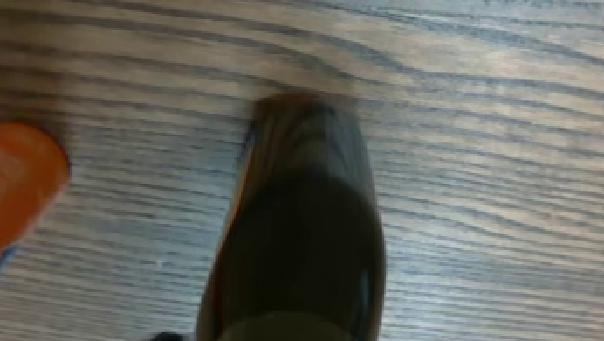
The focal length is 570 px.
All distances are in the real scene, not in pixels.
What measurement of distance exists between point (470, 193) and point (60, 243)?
127 millimetres

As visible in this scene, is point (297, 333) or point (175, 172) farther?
point (175, 172)

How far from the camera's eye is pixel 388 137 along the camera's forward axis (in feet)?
0.527

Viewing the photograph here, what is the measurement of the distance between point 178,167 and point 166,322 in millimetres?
58

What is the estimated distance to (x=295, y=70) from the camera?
0.153 m

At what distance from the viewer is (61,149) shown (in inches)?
6.52

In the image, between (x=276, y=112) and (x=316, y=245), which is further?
(x=276, y=112)

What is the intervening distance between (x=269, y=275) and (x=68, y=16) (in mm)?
95

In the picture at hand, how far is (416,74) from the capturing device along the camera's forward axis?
0.152m

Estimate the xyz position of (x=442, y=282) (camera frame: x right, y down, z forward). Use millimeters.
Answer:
(46, 36, 182)

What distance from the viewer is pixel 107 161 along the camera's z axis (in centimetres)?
16.7

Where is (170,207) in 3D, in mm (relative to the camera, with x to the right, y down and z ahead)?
(-39, 11, 173)

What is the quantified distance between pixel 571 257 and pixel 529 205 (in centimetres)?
2.5

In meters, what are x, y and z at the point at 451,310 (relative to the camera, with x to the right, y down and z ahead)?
(0.050, 0.046, 0.187)

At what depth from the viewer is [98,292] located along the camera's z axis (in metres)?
0.187

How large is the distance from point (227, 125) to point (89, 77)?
39 mm

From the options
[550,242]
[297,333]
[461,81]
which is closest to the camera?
[297,333]

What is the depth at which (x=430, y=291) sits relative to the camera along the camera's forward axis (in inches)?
7.22

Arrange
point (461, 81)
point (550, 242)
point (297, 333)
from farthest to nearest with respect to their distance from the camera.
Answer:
point (550, 242) → point (461, 81) → point (297, 333)

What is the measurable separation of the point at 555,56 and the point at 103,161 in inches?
5.11

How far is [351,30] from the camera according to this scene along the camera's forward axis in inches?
5.82

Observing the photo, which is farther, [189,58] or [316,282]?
[189,58]

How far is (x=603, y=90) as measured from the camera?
0.499ft
